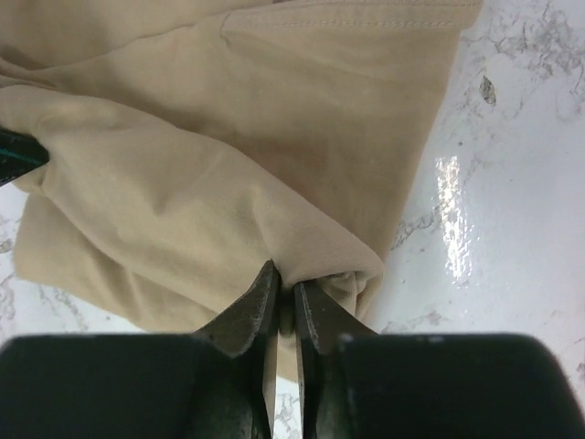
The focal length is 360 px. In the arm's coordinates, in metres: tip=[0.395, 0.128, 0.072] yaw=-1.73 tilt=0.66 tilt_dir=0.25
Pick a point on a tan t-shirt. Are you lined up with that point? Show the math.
Tan t-shirt: pixel (228, 138)
Where the gripper would land, going straight down: (286, 270)
Offset right in the picture ≈ -0.048 m
Offset up in the picture ≈ 0.052 m
Picture right, in the arm's axes = (cos(yaw), sin(yaw)) = (cos(-1.73), sin(-1.73)) = (-0.159, -0.987)
Picture up, in the arm's axes = (-sin(yaw), cos(yaw)) = (0.987, -0.159)
Move = offset right × picture right + offset up × picture up = -0.048 × (-0.159, -0.987) + 0.052 × (0.987, -0.159) = (0.059, 0.039) m
Target = tip + move = (0.395, 0.128) + (0.059, 0.039) = (0.454, 0.167) m
Length of the move = √(0.059² + 0.039²) = 0.071 m
Lined up (within 0.02 m)? 0.071 ≥ 0.02, so no
